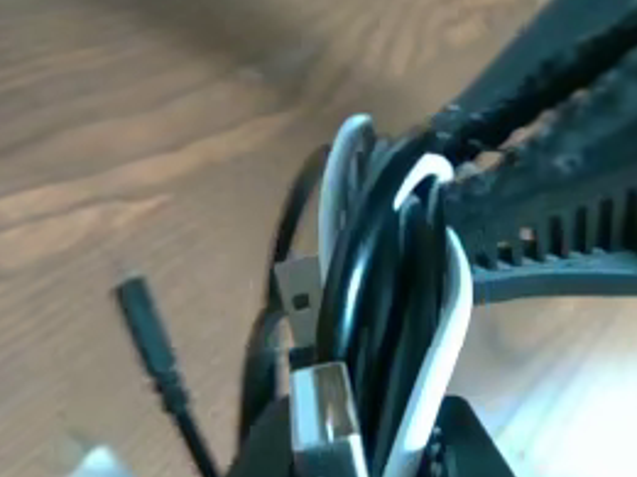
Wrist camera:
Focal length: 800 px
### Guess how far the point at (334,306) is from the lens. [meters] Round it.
0.09

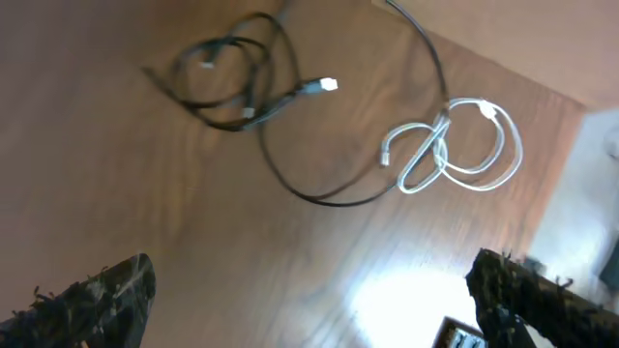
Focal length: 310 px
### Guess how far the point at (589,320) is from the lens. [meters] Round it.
0.06

